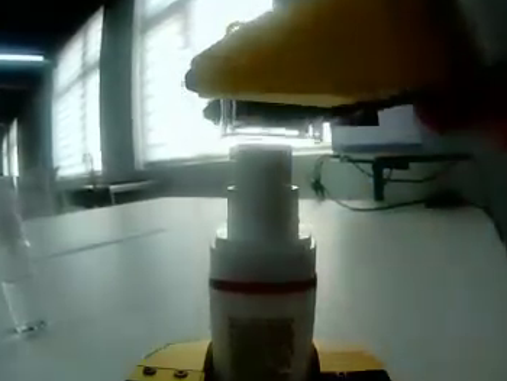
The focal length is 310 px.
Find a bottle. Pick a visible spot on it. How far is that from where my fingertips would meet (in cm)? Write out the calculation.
Where the fingertips would meet: pixel (242, 325), depth ≈ 12.4 cm
Bottle: pixel (262, 257), depth ≈ 7.5 cm
Forward = object depth - fingertip depth = 7.5 - 12.4 = -4.9 cm
Right of the fingertips ≈ 0.6 cm
Down from the fingertips ≈ -3.8 cm
Distance = sqrt(forward^2 + right^2 + down^2) = sqrt((-4.9)^2 + 0.6^2 + (-3.8)^2) = 6.2 cm
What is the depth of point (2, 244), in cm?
17.5
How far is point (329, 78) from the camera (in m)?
0.058
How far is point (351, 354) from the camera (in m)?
0.086
